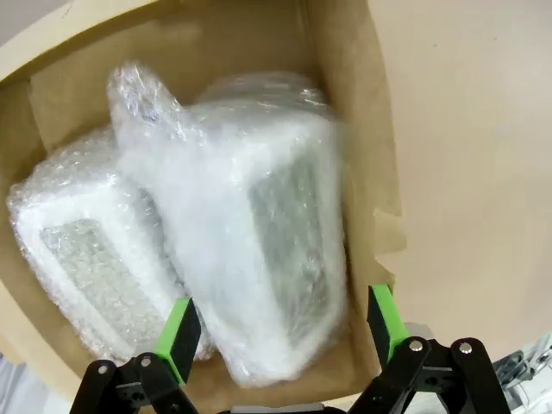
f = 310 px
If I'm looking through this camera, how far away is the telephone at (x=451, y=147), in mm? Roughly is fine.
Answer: Telephone not visible
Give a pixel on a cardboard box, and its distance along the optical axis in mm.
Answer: (x=362, y=172), 130 millimeters
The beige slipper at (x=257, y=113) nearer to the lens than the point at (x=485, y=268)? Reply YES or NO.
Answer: No beige slipper in this image
